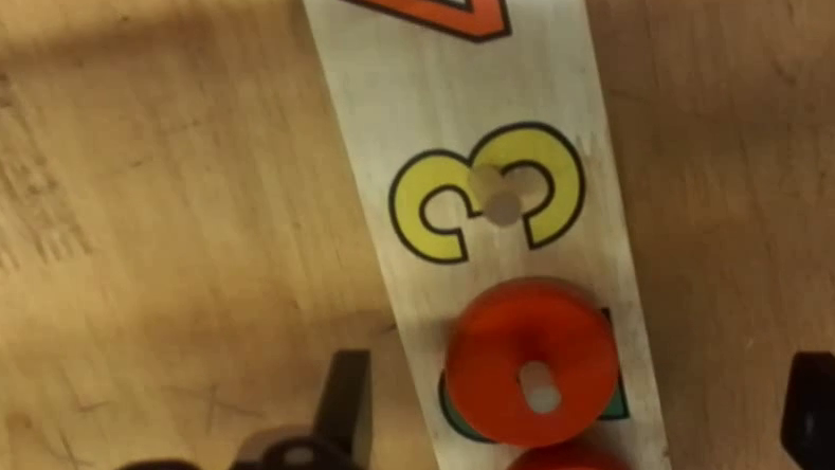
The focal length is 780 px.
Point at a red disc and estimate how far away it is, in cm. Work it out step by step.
Pixel: (511, 341)
Opposite edges: (446, 363), (618, 363)
Apparent size = 618 − 446 = 172 px
Real size ≈ 3.8 cm
Distance = focal length × real size ÷ apparent size = 780 × 3.8 ÷ 172 = 17.2 cm
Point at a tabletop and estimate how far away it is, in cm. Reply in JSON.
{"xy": [814, 202], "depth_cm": 17.8}
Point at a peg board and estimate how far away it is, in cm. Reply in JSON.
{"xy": [448, 92], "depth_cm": 16.7}
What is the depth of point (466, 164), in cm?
17.1
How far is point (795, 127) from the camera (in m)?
0.172
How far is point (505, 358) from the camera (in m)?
0.172
